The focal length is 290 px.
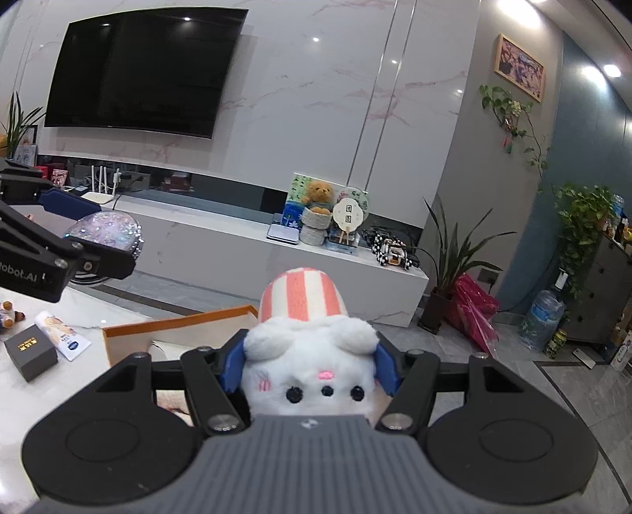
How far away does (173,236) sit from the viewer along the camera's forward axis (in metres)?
1.267

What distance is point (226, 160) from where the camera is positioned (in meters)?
1.390

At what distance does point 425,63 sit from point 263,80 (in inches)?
33.38

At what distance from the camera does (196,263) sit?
4.346 feet

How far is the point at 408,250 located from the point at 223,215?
99.5 cm

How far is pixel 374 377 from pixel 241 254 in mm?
1253

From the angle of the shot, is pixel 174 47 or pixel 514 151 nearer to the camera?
pixel 174 47

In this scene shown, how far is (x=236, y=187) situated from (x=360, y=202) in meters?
0.644

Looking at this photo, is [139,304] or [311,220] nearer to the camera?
[139,304]

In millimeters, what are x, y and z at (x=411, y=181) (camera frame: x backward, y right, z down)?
(-1462, 533, -453)

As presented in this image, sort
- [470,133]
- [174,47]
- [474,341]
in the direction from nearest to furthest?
1. [174,47]
2. [470,133]
3. [474,341]

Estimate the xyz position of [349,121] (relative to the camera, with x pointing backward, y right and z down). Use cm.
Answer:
(-133.2, 19.3, -72.1)

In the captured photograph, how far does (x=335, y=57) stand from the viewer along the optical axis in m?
1.195

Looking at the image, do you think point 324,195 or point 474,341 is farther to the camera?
point 474,341

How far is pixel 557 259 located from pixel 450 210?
1120mm

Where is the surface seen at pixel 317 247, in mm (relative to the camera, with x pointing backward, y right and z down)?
(-1387, 32, -92)

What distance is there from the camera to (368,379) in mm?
109

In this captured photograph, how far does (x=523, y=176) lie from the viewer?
1.456 metres

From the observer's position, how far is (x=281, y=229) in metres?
1.452

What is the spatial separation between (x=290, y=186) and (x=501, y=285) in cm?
155.6

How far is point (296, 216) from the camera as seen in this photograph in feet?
4.894

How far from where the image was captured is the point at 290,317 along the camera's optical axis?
12.6 cm

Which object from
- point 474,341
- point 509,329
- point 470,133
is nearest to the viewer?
point 470,133
